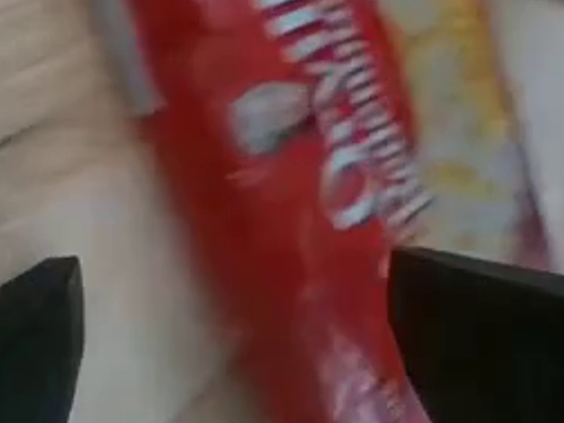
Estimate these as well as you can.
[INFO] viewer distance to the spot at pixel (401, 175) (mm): 144
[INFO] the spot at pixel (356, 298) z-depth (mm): 135
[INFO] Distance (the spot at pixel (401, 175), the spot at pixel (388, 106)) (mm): 14
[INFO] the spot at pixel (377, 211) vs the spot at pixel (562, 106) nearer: spot at pixel (377, 211)
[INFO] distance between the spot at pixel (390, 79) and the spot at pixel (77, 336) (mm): 77
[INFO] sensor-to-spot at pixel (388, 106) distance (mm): 142
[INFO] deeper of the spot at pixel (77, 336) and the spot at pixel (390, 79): spot at pixel (390, 79)
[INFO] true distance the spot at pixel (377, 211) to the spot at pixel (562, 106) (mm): 150
